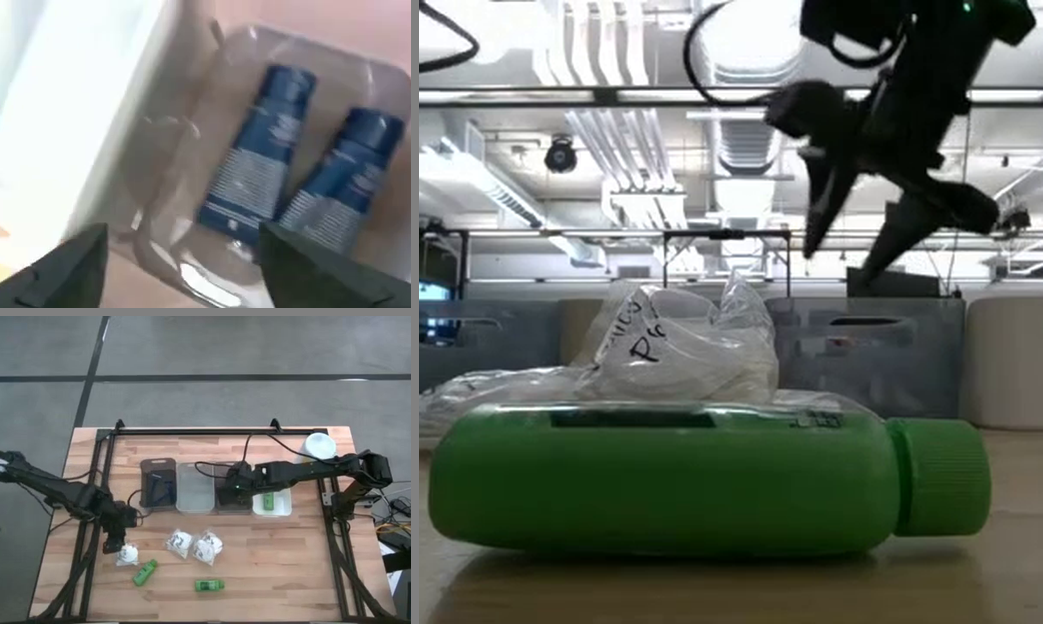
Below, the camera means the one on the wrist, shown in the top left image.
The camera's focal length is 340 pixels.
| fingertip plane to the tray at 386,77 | 10.3 cm |
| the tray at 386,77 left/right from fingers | 12.0 cm right |
